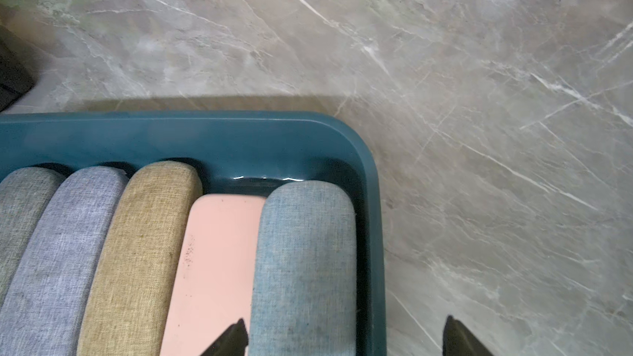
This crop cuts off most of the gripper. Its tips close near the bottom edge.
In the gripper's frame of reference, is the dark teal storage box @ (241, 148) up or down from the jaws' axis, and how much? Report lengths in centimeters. Up: 3.1 cm
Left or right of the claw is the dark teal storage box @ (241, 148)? Left
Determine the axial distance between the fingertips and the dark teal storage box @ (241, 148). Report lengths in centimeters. Around 13.2 cm
